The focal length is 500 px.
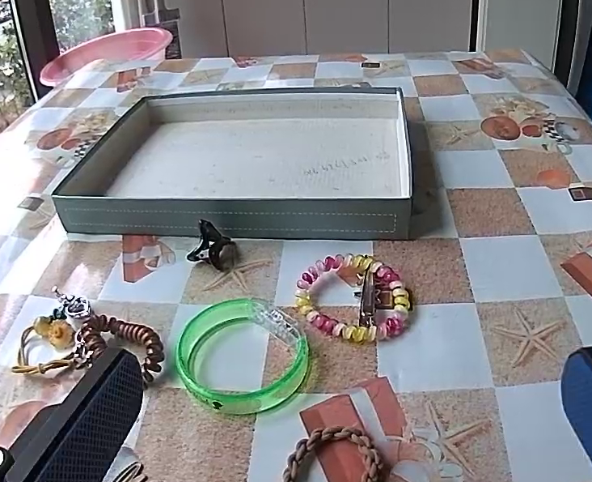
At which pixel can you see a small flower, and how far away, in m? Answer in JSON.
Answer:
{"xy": [44, 347], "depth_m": 0.300}

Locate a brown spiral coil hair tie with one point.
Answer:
(141, 336)

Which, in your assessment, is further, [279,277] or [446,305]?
[279,277]

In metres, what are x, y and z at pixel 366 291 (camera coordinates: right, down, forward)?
(0.044, 0.032, 0.308)

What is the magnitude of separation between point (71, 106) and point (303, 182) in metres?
0.389

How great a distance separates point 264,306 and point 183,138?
277 mm

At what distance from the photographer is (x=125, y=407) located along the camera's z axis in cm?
10.3

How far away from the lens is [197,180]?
441mm

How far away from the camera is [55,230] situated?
404mm

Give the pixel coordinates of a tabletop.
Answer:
(566, 347)

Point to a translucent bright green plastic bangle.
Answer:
(243,356)

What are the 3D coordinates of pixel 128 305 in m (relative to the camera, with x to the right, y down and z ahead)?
(-0.116, 0.045, 0.327)

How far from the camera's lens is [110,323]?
0.300 metres

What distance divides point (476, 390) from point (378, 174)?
8.80 inches

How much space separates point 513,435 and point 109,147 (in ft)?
1.421

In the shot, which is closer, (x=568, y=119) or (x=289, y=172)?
(x=289, y=172)

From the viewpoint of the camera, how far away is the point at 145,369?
27.1cm

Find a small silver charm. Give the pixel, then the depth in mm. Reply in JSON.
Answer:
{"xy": [73, 304], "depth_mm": 324}

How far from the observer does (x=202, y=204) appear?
0.359 m

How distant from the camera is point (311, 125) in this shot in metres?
0.508

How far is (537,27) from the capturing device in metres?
1.372
